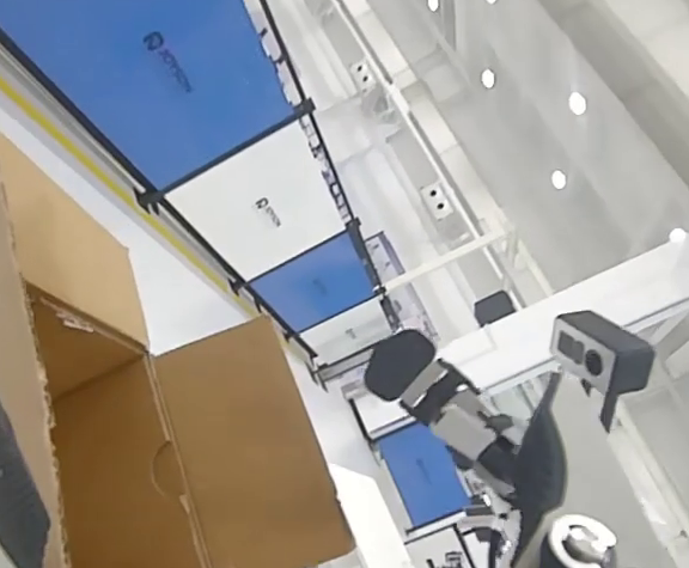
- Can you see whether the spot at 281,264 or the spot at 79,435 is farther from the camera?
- the spot at 281,264
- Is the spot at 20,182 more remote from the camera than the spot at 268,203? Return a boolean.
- false
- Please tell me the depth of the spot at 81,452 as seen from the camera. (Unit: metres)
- 0.498 metres
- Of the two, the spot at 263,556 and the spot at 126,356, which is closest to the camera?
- the spot at 263,556
